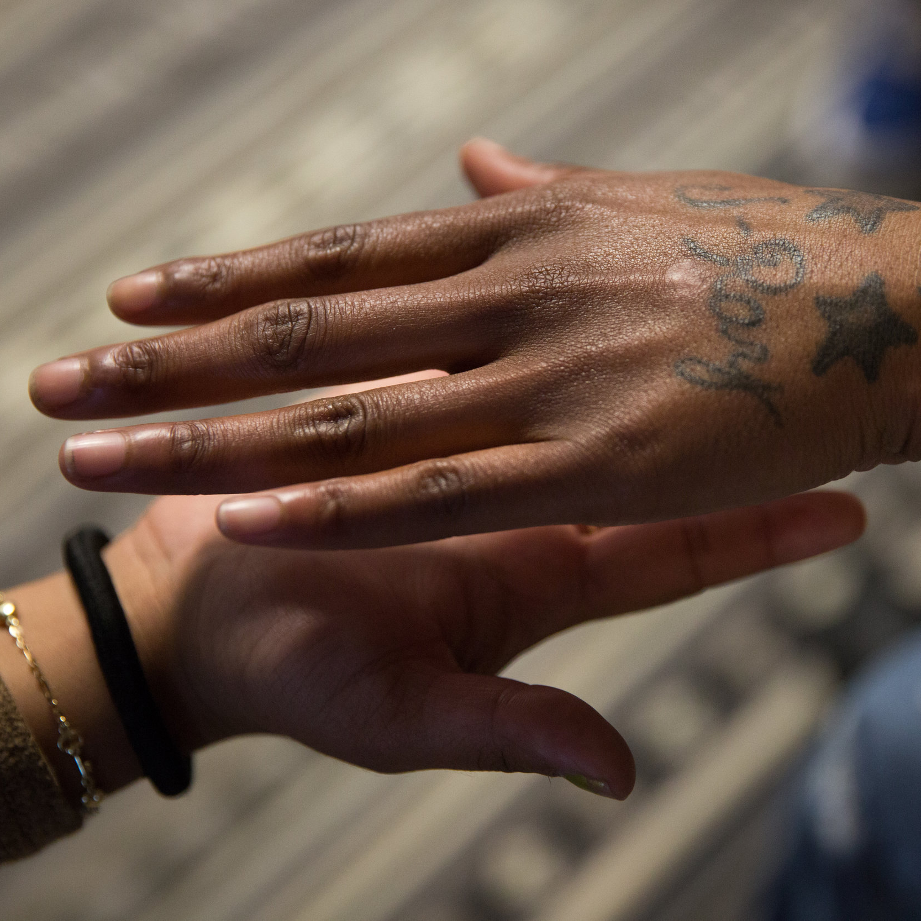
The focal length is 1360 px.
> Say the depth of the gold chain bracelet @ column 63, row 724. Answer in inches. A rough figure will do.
roughly 11 in
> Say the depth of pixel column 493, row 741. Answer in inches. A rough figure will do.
roughly 10 in
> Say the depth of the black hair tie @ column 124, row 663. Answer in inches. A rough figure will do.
roughly 11 in
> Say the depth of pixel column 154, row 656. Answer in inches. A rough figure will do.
roughly 11 in
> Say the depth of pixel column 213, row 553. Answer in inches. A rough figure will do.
roughly 11 in
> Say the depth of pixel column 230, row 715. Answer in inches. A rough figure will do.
roughly 11 in
